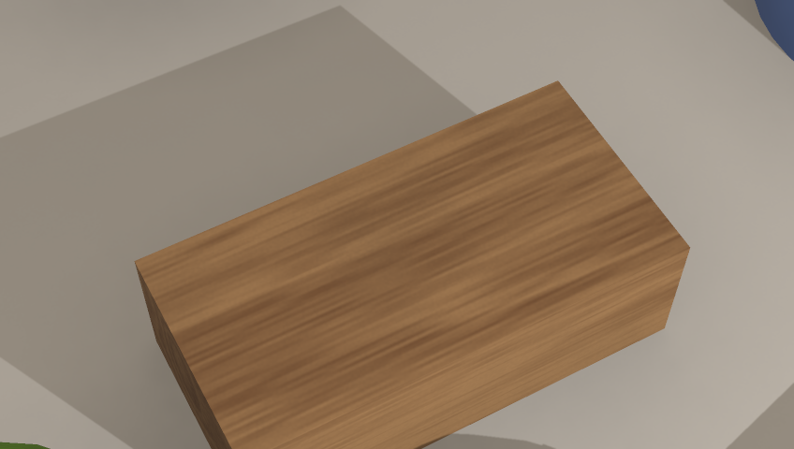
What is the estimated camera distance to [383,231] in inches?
11.58

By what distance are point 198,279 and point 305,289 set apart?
0.073 ft

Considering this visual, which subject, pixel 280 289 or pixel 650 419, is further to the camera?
pixel 650 419

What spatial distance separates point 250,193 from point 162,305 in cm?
6.3

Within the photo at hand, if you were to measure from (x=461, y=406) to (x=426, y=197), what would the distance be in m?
0.045

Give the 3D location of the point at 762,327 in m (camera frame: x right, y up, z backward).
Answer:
(0.083, -0.024, -0.320)

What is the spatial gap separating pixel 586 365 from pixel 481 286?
0.134 feet

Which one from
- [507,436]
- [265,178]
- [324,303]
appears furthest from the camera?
[265,178]

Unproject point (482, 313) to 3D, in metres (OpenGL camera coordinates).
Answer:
(0.017, -0.018, -0.283)

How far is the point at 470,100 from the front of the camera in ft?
1.173

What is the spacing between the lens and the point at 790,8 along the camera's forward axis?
1.173ft

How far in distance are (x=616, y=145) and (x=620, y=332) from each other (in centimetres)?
6.0

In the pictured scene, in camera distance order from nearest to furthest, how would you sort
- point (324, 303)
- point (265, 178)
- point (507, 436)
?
point (324, 303)
point (507, 436)
point (265, 178)

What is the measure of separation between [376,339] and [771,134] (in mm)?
130

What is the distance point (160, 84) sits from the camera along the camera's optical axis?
36.0 centimetres

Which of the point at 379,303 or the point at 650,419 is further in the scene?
the point at 650,419

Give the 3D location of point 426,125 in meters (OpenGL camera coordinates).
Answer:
(0.007, 0.025, -0.353)

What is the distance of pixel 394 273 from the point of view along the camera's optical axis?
288 millimetres

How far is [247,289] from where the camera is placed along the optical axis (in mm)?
286

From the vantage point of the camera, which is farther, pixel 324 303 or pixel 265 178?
pixel 265 178

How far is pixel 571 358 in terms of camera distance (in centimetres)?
30.6

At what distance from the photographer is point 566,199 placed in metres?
0.299

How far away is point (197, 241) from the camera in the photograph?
0.292 m
